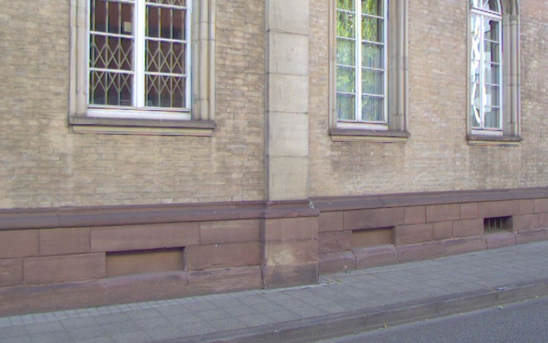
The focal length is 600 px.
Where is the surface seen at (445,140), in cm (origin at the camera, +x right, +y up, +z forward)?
(268, 47, 940)

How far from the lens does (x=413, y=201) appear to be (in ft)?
29.0

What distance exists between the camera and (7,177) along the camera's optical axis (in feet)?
18.6

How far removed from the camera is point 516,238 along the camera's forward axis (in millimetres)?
10362

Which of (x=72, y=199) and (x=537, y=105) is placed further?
(x=537, y=105)

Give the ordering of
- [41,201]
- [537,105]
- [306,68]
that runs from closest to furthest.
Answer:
[41,201] < [306,68] < [537,105]

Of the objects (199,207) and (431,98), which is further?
(431,98)

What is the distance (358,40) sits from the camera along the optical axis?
8703mm

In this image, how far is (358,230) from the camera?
8.25 meters

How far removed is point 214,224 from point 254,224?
493 mm

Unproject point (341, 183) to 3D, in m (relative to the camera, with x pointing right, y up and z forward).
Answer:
(0.90, -0.15, 8.02)

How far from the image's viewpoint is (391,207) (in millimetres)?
8482

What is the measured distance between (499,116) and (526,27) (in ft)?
5.43

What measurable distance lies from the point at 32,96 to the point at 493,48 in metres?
8.05

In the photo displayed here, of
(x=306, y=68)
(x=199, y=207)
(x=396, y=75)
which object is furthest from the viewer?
(x=396, y=75)

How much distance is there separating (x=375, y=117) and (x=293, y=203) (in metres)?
2.33

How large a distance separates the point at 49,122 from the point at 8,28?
3.01 feet

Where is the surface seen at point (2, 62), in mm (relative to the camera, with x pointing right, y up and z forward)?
(-2548, 983, 5609)

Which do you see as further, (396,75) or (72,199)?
(396,75)

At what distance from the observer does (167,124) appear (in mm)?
6388

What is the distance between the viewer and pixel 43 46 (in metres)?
5.75

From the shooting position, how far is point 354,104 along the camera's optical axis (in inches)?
333

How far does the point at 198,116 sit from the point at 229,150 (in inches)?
20.4
